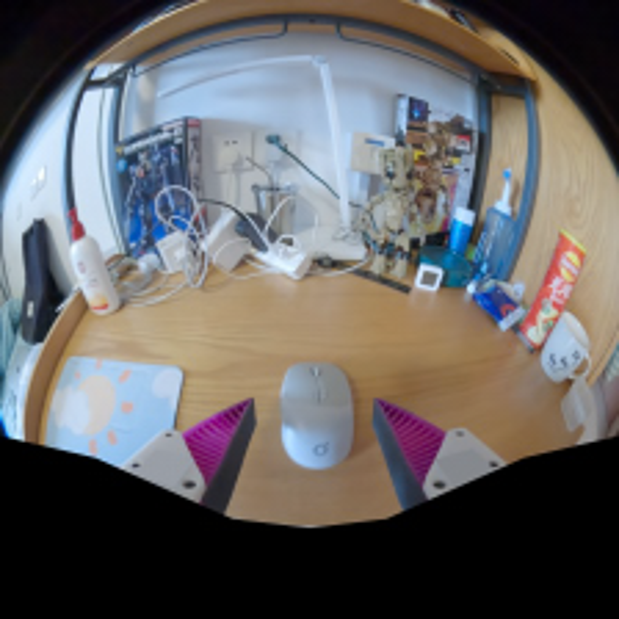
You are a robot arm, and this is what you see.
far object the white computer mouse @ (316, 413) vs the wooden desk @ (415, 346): the wooden desk
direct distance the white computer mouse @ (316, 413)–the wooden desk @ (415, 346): 0.175 m
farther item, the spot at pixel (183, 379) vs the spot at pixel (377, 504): the spot at pixel (183, 379)
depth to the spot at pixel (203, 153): 0.396 m
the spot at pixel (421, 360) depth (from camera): 0.276 m
